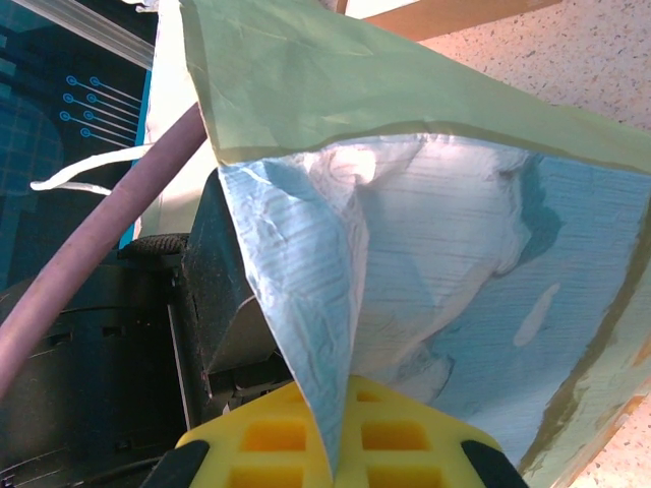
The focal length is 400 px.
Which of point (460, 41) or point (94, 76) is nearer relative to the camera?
point (460, 41)

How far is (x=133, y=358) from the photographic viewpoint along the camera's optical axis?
0.417ft

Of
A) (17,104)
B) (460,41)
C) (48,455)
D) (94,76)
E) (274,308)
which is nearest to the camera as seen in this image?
(274,308)

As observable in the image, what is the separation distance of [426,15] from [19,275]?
76.1cm

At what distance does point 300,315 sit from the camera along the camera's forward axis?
6.4cm

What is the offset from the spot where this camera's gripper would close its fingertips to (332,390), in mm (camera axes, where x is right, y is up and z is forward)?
(-1, 12, -29)

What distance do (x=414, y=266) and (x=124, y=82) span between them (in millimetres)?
954

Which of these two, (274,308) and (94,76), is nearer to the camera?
(274,308)

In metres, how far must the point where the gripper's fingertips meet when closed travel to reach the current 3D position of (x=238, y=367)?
0.030

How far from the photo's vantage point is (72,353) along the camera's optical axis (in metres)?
0.121

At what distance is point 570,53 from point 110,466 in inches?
15.74

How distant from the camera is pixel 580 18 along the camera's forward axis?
32.0 centimetres

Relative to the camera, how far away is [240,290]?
80 millimetres

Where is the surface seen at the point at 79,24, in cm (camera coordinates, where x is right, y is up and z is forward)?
(-48.2, 43.6, 76.8)

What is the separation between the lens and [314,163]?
7.4cm

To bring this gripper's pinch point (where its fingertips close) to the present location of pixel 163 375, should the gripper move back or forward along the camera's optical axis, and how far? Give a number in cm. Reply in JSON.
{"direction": "forward", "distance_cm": 3.5}

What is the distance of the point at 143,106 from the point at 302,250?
37.62 inches

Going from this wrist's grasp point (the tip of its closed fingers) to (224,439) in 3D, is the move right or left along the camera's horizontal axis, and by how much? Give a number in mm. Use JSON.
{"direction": "left", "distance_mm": 18}

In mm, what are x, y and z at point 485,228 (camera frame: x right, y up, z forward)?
(41, 5, 103)

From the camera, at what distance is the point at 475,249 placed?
0.102m

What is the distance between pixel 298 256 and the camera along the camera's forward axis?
66 millimetres

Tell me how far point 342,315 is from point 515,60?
0.371 metres

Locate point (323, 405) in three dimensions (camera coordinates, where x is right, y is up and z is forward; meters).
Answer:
(0.000, -0.025, 0.063)

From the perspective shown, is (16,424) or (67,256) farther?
(16,424)

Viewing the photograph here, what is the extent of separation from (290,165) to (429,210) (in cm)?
3.9

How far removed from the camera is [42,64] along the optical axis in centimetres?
73.3

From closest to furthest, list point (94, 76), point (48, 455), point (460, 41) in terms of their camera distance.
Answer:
point (48, 455) → point (460, 41) → point (94, 76)
